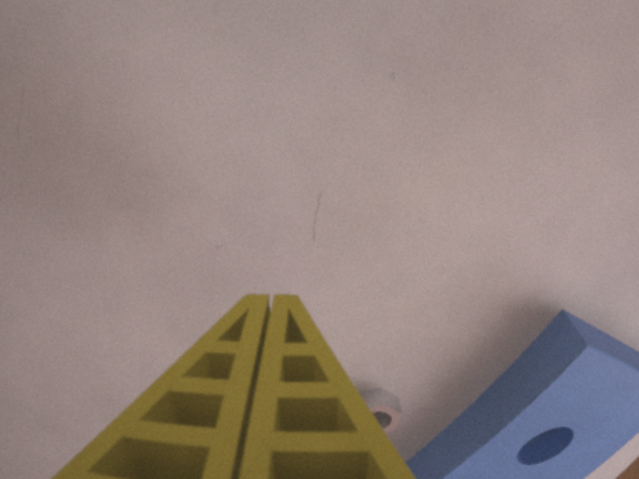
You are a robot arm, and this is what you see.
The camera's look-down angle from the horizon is 61 degrees.
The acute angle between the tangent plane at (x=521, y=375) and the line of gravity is 0 degrees.
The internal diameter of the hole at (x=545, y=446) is 2.4 cm.
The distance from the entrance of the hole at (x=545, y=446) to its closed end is 1.0 cm.
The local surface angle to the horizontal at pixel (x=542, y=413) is 0 degrees.
